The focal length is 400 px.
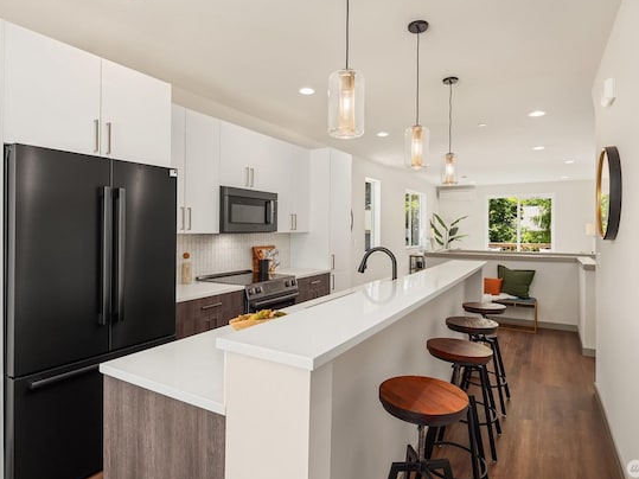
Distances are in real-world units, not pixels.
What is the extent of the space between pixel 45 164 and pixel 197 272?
186 centimetres

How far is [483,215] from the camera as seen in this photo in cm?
1080

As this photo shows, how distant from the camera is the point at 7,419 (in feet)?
6.33

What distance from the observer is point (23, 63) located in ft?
6.54

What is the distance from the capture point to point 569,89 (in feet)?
11.3

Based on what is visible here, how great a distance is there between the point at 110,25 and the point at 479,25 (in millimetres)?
2228

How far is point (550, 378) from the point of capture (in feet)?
11.6

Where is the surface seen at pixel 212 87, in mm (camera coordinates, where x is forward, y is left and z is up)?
(3474, 911, 1308)

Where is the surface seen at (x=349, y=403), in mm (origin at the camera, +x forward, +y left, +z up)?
(1582, -118, -646)

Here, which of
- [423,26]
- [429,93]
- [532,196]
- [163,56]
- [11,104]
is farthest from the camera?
[532,196]

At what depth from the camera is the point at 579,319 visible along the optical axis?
4921mm

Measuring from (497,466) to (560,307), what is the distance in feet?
12.4

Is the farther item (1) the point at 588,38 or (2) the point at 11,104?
(1) the point at 588,38

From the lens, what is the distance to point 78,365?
6.98 ft

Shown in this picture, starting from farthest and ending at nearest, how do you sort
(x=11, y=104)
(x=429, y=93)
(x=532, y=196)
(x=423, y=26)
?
(x=532, y=196), (x=429, y=93), (x=423, y=26), (x=11, y=104)

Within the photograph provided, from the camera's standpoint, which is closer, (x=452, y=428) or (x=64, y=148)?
(x=64, y=148)

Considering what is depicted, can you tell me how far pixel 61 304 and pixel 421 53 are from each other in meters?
2.66

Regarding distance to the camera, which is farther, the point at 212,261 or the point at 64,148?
the point at 212,261

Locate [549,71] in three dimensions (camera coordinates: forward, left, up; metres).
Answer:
(3.07, -1.81, 1.32)

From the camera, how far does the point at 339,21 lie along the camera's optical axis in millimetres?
2356

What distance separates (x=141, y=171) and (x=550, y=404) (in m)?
3.32

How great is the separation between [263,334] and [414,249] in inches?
328

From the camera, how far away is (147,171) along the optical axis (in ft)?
8.15
